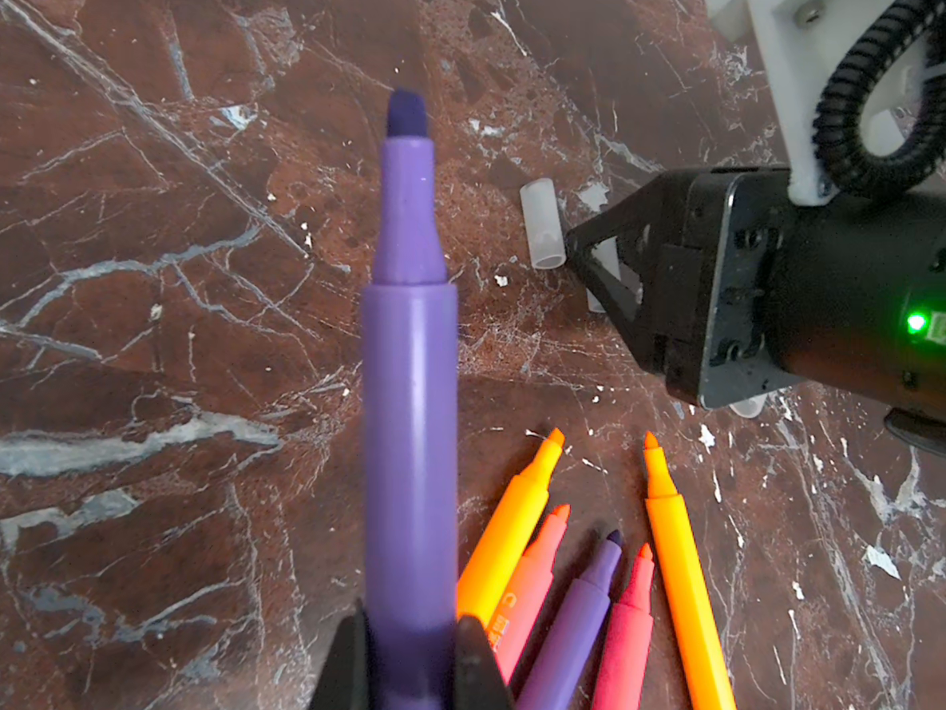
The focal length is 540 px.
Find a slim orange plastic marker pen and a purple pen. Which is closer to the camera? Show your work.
Slim orange plastic marker pen: at (701, 652), depth ≈ 21.6 cm
Purple pen: at (409, 295), depth ≈ 7.4 cm
Compare the depths: 7.4 < 21.6
Closer: purple pen
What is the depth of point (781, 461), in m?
0.278
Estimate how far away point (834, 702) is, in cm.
25.0
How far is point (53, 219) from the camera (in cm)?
17.0
